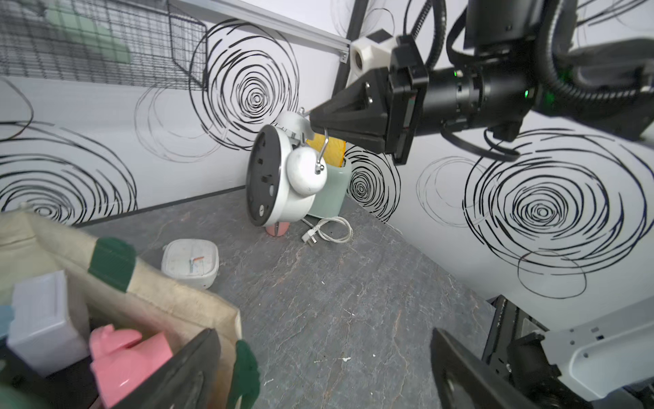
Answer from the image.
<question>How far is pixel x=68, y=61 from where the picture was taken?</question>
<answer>The camera is 0.382 m from pixel x=68, y=61.</answer>
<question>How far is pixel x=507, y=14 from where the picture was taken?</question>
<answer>The camera is 0.179 m from pixel x=507, y=14.</answer>
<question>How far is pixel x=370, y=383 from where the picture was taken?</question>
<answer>The camera is 0.381 m from pixel x=370, y=383.</answer>
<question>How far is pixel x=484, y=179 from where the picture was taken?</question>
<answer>The camera is 0.595 m from pixel x=484, y=179.</answer>
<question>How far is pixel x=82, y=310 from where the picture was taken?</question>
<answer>The camera is 0.217 m from pixel x=82, y=310.</answer>
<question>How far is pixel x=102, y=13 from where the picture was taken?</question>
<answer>The camera is 0.361 m from pixel x=102, y=13.</answer>
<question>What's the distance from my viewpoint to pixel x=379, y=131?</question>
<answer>Pixel x=379, y=131 sits about 0.216 m away.</answer>
